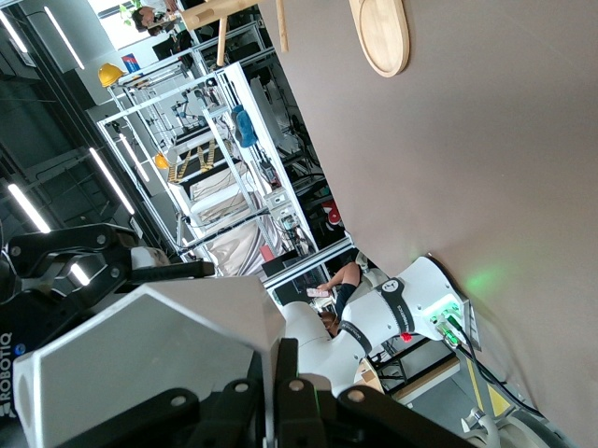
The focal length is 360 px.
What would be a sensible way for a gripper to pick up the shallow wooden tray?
Grip it by its raised rim and keep it level so that anything on it doesn't slide off.

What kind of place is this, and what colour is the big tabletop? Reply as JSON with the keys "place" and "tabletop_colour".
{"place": "robotics lab or workshop", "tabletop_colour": "beige-brown"}

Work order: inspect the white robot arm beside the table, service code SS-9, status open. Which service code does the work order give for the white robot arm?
Service code SS-9

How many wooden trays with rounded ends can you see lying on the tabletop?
There is one wooden tray on the tabletop, partly cut off by the top of the photo.

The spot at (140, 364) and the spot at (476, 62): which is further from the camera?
the spot at (476, 62)

